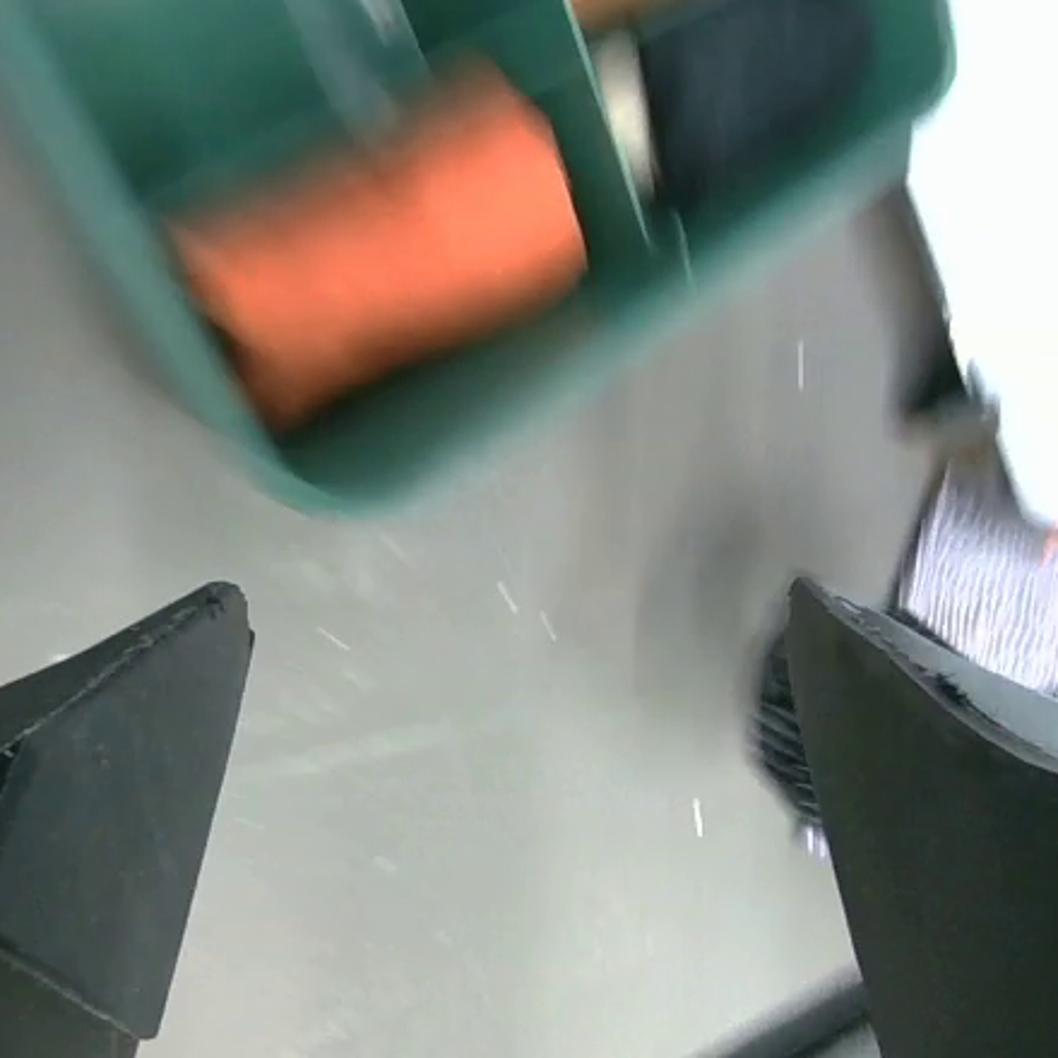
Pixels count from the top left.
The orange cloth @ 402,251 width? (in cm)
4.9 centimetres
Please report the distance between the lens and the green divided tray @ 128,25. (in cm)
22.2 centimetres
